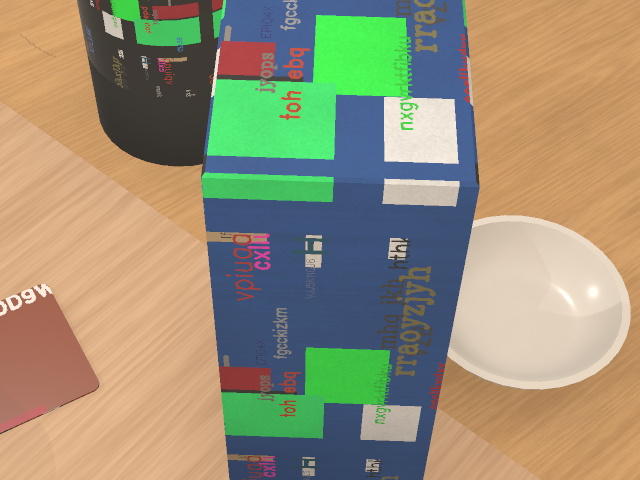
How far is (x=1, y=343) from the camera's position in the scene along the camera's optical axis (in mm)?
419

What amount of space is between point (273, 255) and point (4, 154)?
0.828 ft

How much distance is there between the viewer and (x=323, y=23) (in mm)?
273

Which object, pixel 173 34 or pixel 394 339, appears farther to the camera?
pixel 173 34

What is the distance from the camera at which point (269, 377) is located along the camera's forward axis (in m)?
0.304

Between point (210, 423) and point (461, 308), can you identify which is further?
point (461, 308)

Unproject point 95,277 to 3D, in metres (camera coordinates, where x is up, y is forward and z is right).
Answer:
(-0.015, 0.440, -0.087)

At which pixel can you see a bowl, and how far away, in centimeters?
(536, 305), 43.1 centimeters

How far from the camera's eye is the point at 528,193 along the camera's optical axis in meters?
0.472

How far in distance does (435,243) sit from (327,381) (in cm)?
6.5

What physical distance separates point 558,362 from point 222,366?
6.33 inches

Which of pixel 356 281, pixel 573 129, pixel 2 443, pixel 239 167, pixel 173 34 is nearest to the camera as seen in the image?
pixel 239 167

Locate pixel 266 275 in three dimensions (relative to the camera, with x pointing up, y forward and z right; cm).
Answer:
(-0.8, 26.9, -1.3)

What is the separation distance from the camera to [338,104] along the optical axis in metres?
0.256

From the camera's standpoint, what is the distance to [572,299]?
43.2 centimetres

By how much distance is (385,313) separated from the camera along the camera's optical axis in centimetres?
27.9

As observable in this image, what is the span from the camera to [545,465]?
393 mm

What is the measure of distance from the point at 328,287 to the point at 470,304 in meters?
0.169
